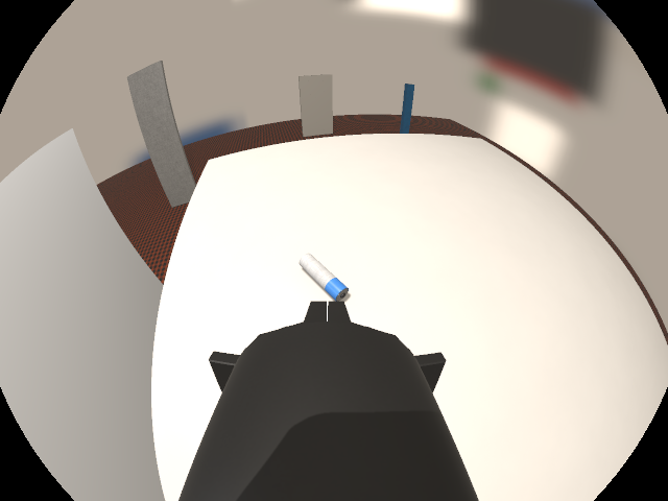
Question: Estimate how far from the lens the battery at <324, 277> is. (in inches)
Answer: It's roughly 7.1 inches from the lens.

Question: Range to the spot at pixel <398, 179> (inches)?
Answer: That's 12.7 inches.

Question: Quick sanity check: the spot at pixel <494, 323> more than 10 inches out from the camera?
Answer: No.

